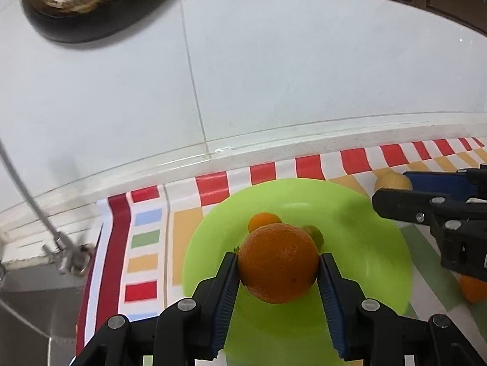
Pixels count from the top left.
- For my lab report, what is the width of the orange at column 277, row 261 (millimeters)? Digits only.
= 39
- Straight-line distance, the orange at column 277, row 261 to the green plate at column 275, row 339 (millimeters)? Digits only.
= 106
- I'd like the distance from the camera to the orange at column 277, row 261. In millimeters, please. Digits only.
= 106
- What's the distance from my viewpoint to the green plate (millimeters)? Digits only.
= 170
